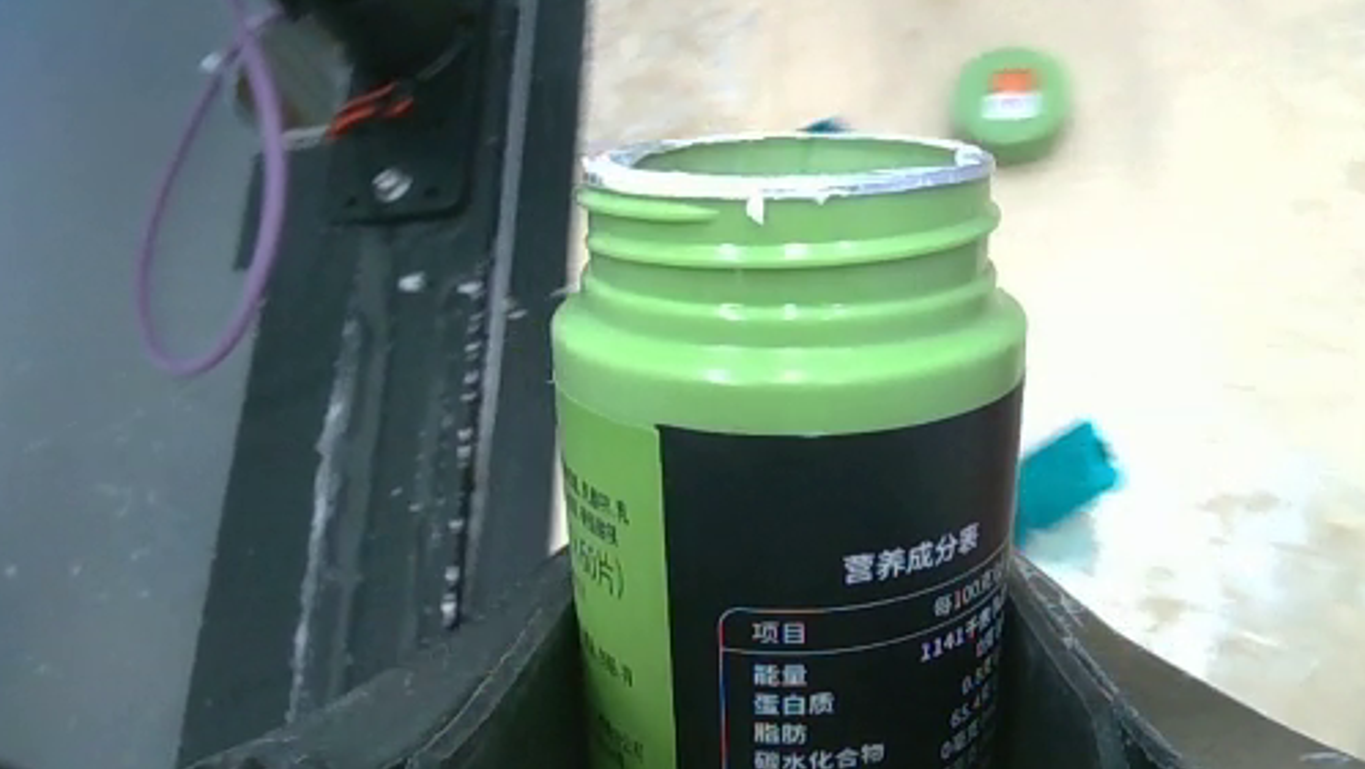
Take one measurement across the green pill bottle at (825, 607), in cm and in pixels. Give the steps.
True span ≈ 4.4 cm
Edges: (578, 607), (1002, 607)
Apparent span = 1002 - 578 = 424 px
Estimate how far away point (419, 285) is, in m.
0.487
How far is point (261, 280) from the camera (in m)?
0.500
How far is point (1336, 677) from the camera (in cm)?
36.8
